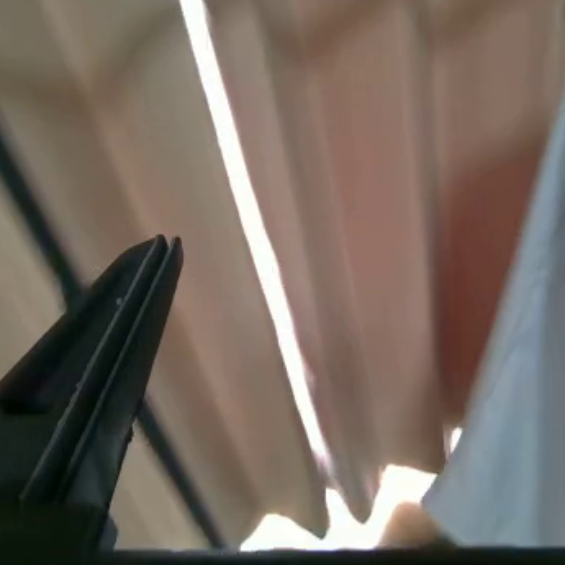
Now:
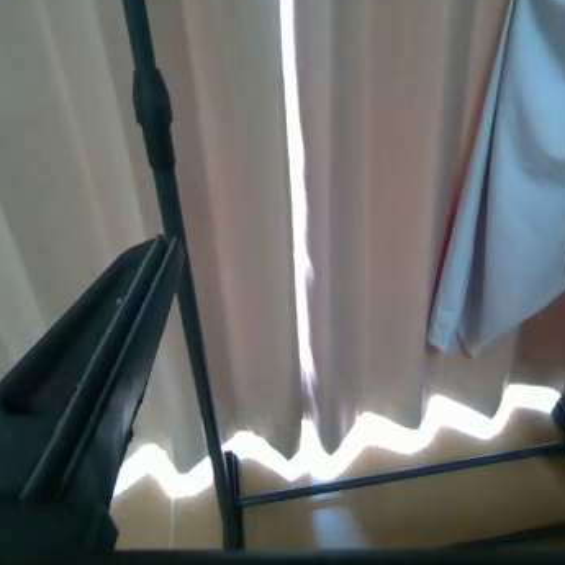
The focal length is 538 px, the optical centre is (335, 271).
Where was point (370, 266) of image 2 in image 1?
[368, 340]
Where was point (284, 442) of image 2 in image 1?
[312, 521]
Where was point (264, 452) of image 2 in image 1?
[293, 535]
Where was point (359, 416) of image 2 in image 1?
[383, 474]
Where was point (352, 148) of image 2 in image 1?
[325, 238]
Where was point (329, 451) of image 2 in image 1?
[362, 519]
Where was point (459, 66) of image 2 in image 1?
[427, 133]
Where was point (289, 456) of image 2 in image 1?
[320, 534]
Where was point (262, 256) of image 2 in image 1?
[250, 365]
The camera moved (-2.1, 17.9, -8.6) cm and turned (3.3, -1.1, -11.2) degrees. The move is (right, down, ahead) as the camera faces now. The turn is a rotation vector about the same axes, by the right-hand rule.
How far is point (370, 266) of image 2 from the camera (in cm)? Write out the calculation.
In image 1: (368, 340)
Lens distortion: small
With the camera's turn undone = (368, 340) rotated by (-3.3, 1.1, 11.2) degrees = (361, 378)
Shift in y = 378 - 266 = 112 px
Pixels from centre = 378 - 271 = 107 px
Depth = (focal length * move down - pixels from centre * move ahead) / shift = (538 * 17.9 - 107 * (-8.6)) / 112 = (9630.2 - (-920.2)) / 112 = 10550.4 / 112 = 94.2 cm
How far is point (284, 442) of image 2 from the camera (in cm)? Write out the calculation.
In image 1: (312, 521)
Lens distortion: small
With the camera's turn undone = (312, 521) rotated by (-3.3, 1.1, 11.2) degrees = (269, 551)
Shift in y = 551 - 442 = 109 px
Pixels from centre = 551 - 271 = 280 px
Depth = (focal length * move down - pixels from centre * move ahead) / shift = (538 * 17.9 - 280 * (-8.6)) / 109 = (9630.2 - (-2408)) / 109 = 12038.2 / 109 = 110.4 cm
